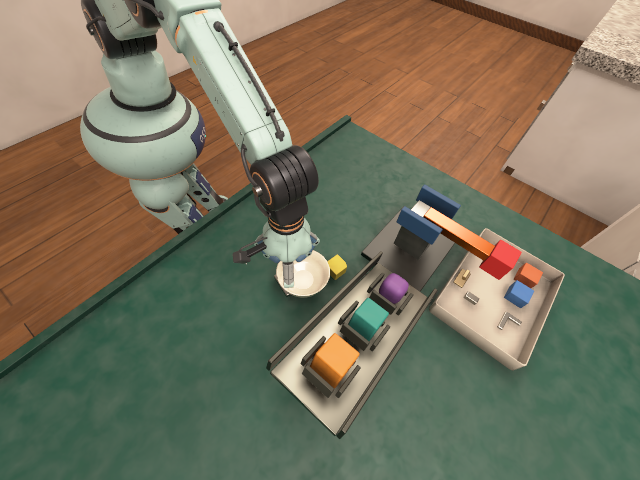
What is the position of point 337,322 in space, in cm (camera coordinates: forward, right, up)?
(62.6, 3.5, -16.3)

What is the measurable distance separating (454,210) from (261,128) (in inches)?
20.78

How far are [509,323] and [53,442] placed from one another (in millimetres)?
995

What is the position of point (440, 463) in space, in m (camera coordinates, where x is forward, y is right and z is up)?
(0.611, 0.232, -0.430)

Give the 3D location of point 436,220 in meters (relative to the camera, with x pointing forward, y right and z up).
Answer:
(0.742, 0.272, 0.046)

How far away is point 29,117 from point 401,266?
2.660 m

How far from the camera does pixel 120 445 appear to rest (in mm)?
596

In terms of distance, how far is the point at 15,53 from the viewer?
1.894m

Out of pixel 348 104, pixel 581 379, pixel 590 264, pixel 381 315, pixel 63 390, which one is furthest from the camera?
pixel 348 104

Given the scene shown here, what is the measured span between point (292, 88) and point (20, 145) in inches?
78.24

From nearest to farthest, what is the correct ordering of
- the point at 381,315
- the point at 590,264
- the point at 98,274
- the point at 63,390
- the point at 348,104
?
the point at 381,315
the point at 63,390
the point at 590,264
the point at 98,274
the point at 348,104

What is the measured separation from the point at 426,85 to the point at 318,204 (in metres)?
2.514

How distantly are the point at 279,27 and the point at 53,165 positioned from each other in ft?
8.222

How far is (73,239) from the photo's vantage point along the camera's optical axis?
175.5 cm

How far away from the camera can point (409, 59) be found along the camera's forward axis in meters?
3.133

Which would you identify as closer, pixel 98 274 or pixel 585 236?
pixel 98 274

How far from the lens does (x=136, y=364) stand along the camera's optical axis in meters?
0.676

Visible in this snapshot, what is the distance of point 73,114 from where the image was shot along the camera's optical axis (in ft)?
7.566

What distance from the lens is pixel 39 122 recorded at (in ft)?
7.139

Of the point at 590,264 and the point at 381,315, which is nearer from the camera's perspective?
the point at 381,315

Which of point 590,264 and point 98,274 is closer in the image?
point 590,264

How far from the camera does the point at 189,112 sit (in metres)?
0.939

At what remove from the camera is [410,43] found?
332.7cm
